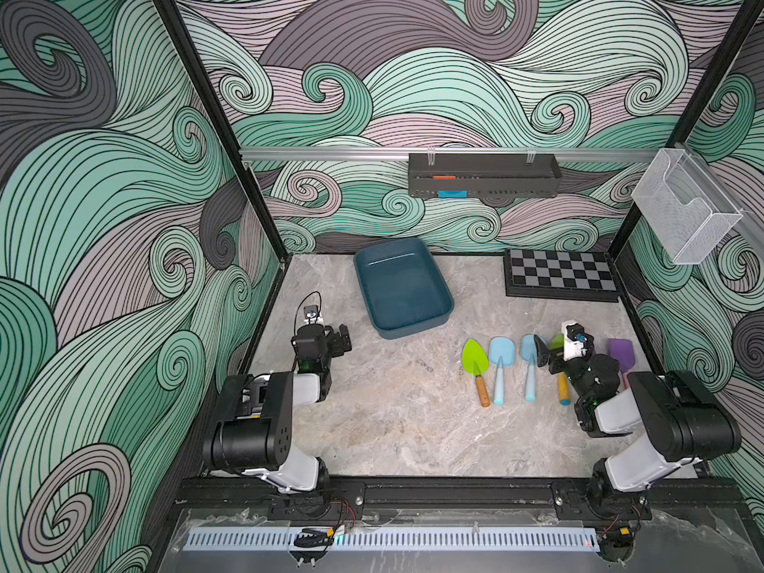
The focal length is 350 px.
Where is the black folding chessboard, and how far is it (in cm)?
(554, 274), 112.5 cm
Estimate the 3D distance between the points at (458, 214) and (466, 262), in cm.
17.5
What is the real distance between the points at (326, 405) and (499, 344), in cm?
49.3
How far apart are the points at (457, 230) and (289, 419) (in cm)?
86.1
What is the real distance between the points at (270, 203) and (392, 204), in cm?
39.3
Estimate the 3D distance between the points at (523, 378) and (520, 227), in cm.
52.6
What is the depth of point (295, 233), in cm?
121.1
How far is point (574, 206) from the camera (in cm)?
113.1
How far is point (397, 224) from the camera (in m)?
1.177
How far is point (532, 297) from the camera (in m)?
1.108
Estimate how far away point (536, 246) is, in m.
1.261
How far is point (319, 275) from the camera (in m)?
1.185
